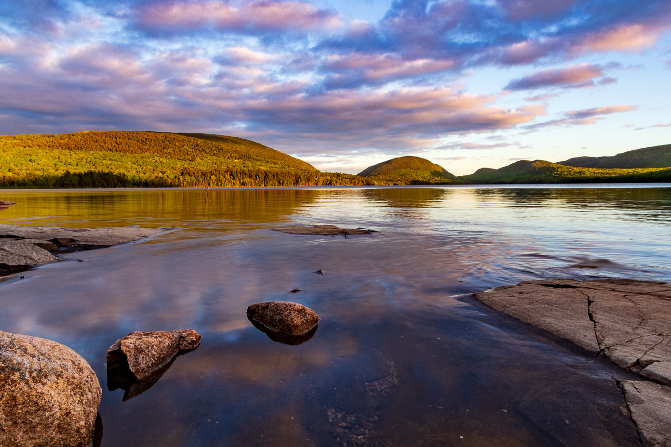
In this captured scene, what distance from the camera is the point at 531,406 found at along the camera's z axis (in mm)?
4982

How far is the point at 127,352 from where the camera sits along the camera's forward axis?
19.8 ft

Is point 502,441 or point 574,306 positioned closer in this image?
point 502,441

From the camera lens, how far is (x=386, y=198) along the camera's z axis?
7713cm

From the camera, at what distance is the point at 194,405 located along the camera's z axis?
5.19 metres

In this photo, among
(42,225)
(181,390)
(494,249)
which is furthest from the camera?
(42,225)

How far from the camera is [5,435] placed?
13.3ft

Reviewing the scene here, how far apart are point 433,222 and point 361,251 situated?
14.1 metres

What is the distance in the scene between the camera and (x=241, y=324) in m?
8.19

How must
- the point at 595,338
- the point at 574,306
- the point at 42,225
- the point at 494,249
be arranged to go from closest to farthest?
the point at 595,338
the point at 574,306
the point at 494,249
the point at 42,225

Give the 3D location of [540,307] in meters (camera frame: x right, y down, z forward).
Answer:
(4.91, 1.98, 8.58)

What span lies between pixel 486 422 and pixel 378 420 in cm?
139

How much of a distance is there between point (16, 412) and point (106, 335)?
356cm

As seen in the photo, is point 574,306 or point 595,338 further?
point 574,306

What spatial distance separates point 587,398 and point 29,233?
74.1 ft

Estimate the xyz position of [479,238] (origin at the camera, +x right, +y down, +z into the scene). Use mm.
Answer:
(8219, 814, 20368)

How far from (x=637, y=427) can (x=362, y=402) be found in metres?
3.37

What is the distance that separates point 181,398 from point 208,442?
1.14 metres

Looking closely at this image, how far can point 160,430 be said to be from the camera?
15.5ft

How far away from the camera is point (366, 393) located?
541 centimetres

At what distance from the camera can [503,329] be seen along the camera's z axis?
7.66 meters

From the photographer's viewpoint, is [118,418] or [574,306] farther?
[574,306]

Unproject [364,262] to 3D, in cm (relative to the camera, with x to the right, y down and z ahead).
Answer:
(119, 155, 1456)
